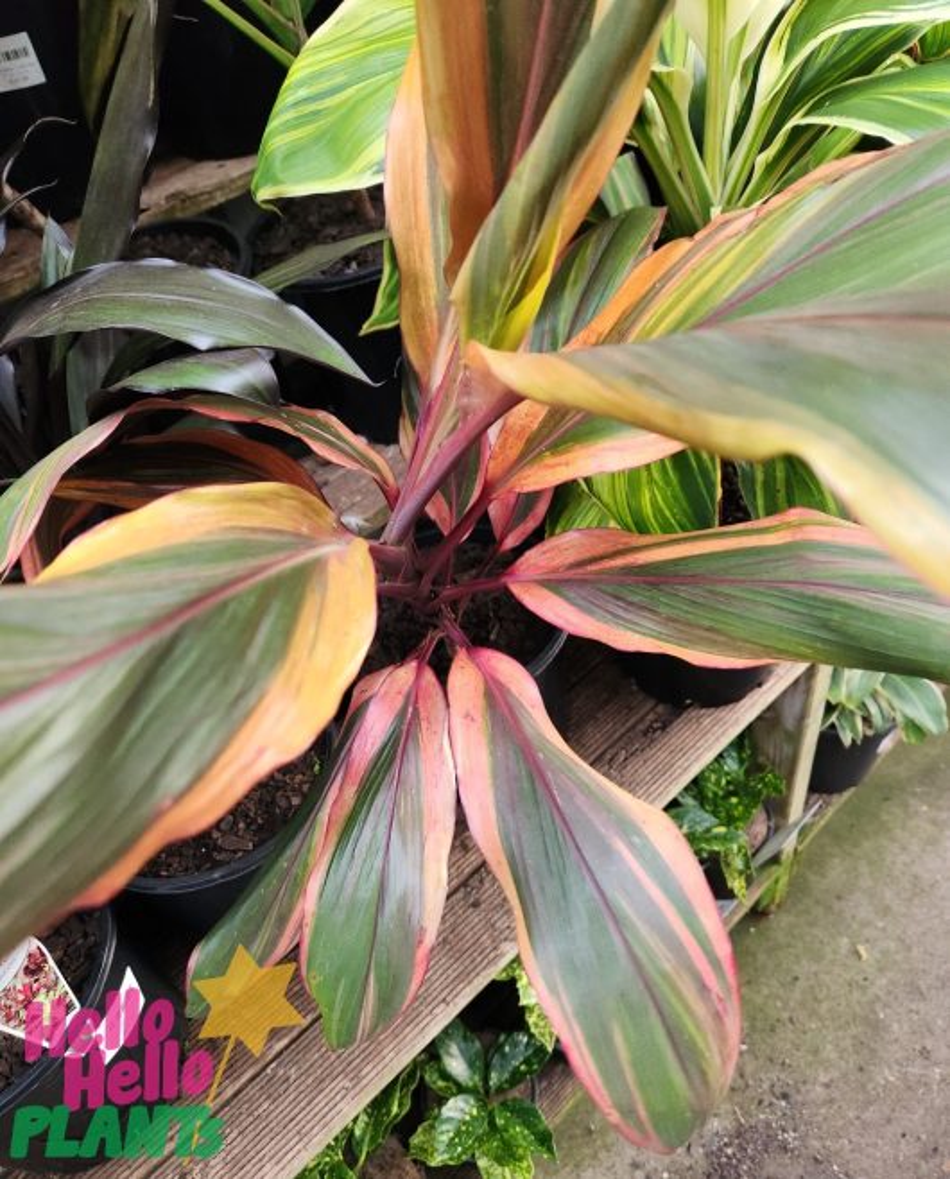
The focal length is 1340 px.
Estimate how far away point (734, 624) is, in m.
0.696
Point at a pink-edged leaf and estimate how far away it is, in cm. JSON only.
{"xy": [599, 911], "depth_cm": 64.9}
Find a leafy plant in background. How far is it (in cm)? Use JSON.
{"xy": [726, 810], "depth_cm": 124.2}
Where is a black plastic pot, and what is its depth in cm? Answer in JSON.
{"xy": [196, 889], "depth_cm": 78.8}
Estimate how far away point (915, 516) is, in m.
0.446
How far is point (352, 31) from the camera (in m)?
0.805
